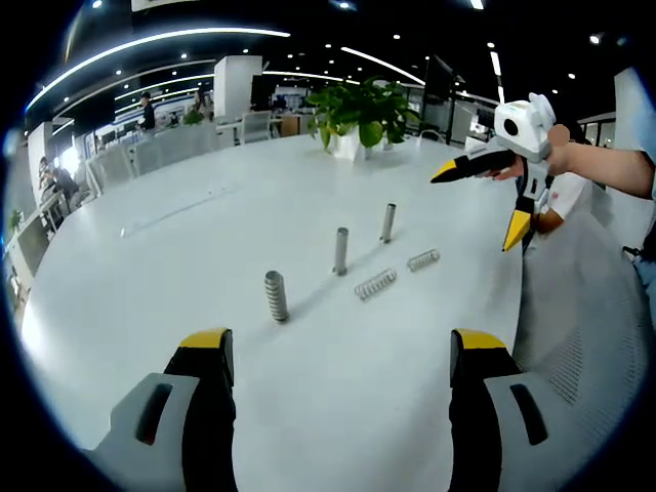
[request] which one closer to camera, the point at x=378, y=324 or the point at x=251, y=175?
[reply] the point at x=378, y=324
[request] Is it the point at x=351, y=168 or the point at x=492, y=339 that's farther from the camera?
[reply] the point at x=351, y=168
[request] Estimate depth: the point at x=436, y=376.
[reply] 14.7cm
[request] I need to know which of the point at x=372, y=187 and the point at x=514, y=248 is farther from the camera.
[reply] the point at x=372, y=187
